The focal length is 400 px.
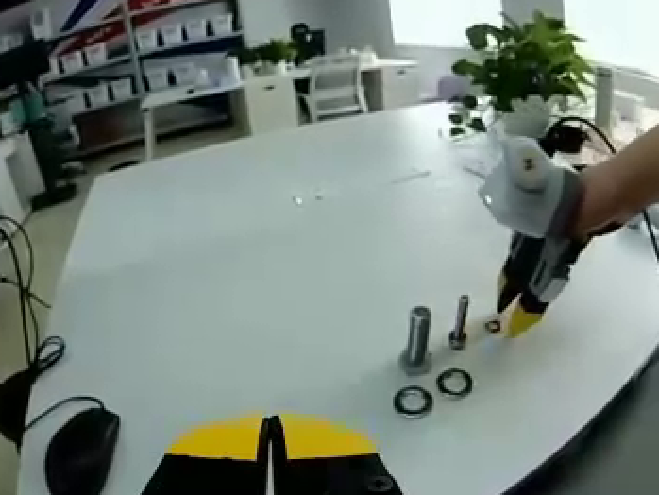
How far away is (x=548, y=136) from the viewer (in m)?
0.972

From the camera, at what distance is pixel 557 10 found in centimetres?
203.0

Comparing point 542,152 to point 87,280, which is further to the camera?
point 87,280

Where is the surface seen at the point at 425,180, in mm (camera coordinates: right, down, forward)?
(198, -134, 793)

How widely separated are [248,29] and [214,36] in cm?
48.1

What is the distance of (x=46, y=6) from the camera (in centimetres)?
367.4

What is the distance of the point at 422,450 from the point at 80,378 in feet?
1.211

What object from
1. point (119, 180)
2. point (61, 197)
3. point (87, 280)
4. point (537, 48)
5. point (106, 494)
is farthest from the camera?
point (61, 197)

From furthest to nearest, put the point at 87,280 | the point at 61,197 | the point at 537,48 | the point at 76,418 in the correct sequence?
1. the point at 61,197
2. the point at 537,48
3. the point at 87,280
4. the point at 76,418

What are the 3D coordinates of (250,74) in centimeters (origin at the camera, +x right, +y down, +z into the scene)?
(-68.6, -158.1, 336.3)

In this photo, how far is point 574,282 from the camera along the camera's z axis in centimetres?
46.2

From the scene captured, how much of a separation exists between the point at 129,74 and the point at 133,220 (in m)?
4.853

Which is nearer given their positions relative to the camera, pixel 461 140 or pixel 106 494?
pixel 106 494

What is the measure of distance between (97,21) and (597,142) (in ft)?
18.549

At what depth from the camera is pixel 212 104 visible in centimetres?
461.1

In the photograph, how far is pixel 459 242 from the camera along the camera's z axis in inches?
22.65

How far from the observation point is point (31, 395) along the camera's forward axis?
1.132 feet

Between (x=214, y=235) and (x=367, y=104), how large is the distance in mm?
3122

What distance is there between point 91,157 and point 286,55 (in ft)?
9.678

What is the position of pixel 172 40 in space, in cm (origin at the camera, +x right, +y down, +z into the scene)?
(-198.3, -275.2, 448.0)

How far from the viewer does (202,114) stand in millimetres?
4615

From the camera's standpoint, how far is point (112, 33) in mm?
4193

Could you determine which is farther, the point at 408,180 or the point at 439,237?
the point at 408,180
